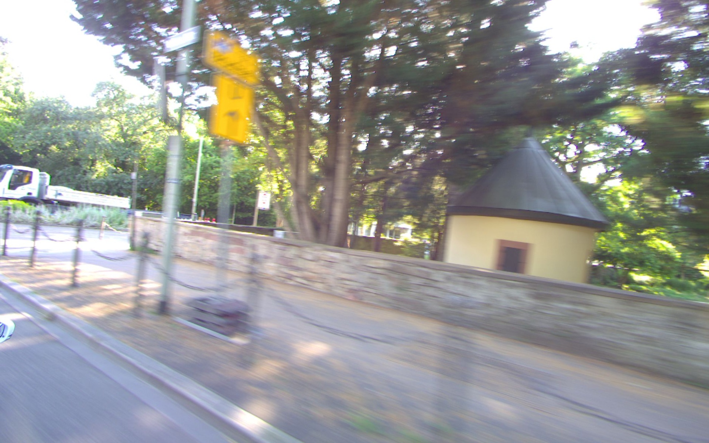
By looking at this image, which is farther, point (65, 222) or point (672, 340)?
point (65, 222)

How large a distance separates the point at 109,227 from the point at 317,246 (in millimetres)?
18193

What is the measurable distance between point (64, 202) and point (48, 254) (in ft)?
50.9

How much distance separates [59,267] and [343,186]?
19.3ft

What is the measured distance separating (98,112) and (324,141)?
3350 centimetres

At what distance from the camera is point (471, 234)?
393 inches

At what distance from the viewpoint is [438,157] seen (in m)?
8.36

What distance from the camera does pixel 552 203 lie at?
29.2 feet

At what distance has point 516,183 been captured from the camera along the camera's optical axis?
31.4ft

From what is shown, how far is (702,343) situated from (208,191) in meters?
32.5

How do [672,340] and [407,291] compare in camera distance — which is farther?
[407,291]

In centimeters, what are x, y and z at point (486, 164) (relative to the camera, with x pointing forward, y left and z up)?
(1084, -387, 193)

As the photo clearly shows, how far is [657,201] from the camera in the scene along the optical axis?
44.2ft

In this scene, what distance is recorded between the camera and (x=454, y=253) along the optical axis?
1055cm

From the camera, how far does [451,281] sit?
578 centimetres

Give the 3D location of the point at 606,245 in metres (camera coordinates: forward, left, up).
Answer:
(36.45, -25.04, -1.37)

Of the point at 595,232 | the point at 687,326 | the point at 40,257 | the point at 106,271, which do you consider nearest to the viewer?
the point at 687,326

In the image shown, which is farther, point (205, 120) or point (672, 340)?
point (205, 120)

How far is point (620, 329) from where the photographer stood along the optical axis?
4527 millimetres

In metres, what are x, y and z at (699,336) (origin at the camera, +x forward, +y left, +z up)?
(4.11, -3.87, -1.14)

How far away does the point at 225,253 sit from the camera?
8.99 metres

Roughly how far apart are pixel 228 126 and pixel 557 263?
8230 millimetres

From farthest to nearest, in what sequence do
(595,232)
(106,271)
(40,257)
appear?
(595,232)
(40,257)
(106,271)
